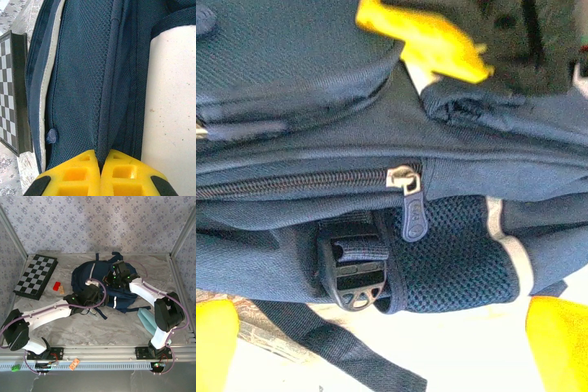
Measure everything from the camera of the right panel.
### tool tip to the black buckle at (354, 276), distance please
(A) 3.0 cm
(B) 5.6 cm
(B)

